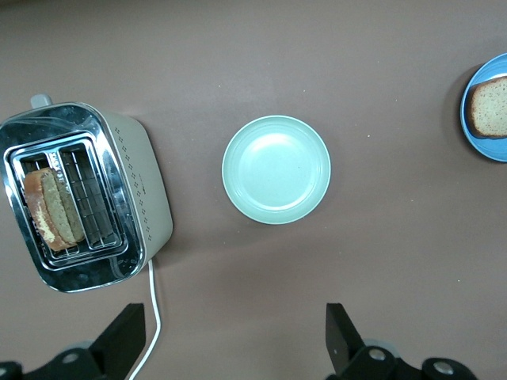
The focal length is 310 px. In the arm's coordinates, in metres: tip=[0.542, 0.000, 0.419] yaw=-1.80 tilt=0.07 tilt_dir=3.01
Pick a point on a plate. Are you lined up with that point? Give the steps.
Plate: pixel (277, 162)
Going straight down, the gripper lands at: (249, 192)
Gap right in the picture ≈ 0.054 m
Gap up in the picture ≈ 0.054 m
Picture right, in the arm's axes = (cos(yaw), sin(yaw)) = (cos(-1.80), sin(-1.80)) = (-0.227, -0.974)
Picture up, in the arm's axes = (-sin(yaw), cos(yaw)) = (0.974, -0.227)
Move = gap right × picture right + gap up × picture up = 0.054 × (-0.227, -0.974) + 0.054 × (0.974, -0.227) = (0.040, -0.065) m
Target = tip + move = (0.542, 0.000) + (0.040, -0.065) = (0.582, -0.065) m
Distance to move = √(0.040² + (-0.065)²) = 0.076 m
Lined up (within 0.02 m)? 0.076 ≥ 0.02, so no
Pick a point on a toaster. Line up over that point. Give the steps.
Toaster: pixel (99, 153)
Going straight down, the gripper lands at: (249, 192)
Gap right in the picture ≈ -0.188 m
Gap up in the picture ≈ 0.079 m
Picture right, in the arm's axes = (cos(yaw), sin(yaw)) = (cos(-1.80), sin(-1.80)) = (-0.227, -0.974)
Picture up, in the arm's axes = (-sin(yaw), cos(yaw)) = (0.974, -0.227)
Move = gap right × picture right + gap up × picture up = -0.188 × (-0.227, -0.974) + 0.079 × (0.974, -0.227) = (0.120, 0.165) m
Target = tip + move = (0.542, 0.000) + (0.120, 0.165) = (0.662, 0.165) m
Distance to move = √(0.120² + 0.165²) = 0.204 m
Lined up before the move (within 0.02 m)? 0.204 ≥ 0.02, so no
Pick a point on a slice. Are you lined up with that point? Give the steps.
Slice: pixel (51, 207)
Going straight down, the gripper lands at: (249, 192)
Gap right in the picture ≈ -0.233 m
Gap up in the picture ≈ 0.018 m, ignoring height (the point only appears below the landing spot because of the viewpoint)
Picture right, in the arm's axes = (cos(yaw), sin(yaw)) = (cos(-1.80), sin(-1.80)) = (-0.227, -0.974)
Picture up, in the arm's axes = (-sin(yaw), cos(yaw)) = (0.974, -0.227)
Move = gap right × picture right + gap up × picture up = -0.233 × (-0.227, -0.974) + 0.018 × (0.974, -0.227) = (0.070, 0.223) m
Target = tip + move = (0.542, 0.000) + (0.070, 0.223) = (0.612, 0.223) m
Distance to move = √(0.070² + 0.223²) = 0.234 m
Lined up (within 0.02 m)? 0.234 ≥ 0.02, so no
